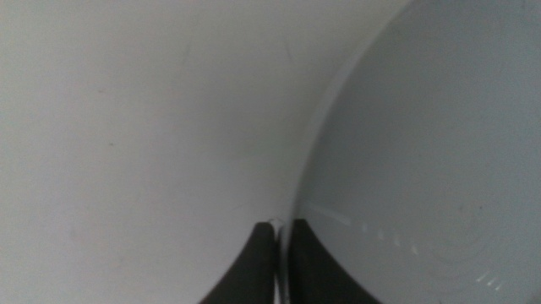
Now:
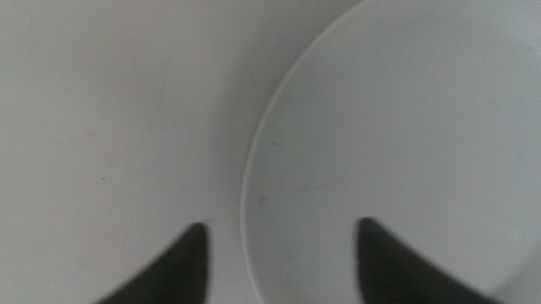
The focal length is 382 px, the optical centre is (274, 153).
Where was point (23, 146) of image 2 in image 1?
[25, 90]
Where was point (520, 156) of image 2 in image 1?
out of view
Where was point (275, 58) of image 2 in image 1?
[324, 26]
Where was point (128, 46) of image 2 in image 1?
out of view
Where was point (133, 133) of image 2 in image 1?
[154, 92]
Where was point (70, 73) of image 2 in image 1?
[89, 11]
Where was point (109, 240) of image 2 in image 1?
[112, 210]
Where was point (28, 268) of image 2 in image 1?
[15, 232]
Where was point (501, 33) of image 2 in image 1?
out of view
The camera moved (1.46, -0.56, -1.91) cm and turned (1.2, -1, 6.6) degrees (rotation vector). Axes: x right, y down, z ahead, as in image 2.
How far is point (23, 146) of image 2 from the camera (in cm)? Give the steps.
Same point in image 1: (25, 90)
Lens distortion: small
Without the rotation = (25, 90) rotated by (-1.2, 1, -6.6) degrees = (30, 127)
Disparity in y = 127 - 146 = -19 px
Pixels from centre = 127 - 153 = -26 px
Depth = (focal length * move down - pixels from centre * move ahead) / disparity = (382 * (-0.56) - (-26) * (-1.91)) / (-19) = (-213.92 - 49.66) / (-19) = -263.58 / (-19) = 13.9 cm
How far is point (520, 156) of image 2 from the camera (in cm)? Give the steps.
Same point in image 1: out of view, so can't triangulate
Depth ≈ 19.5 cm
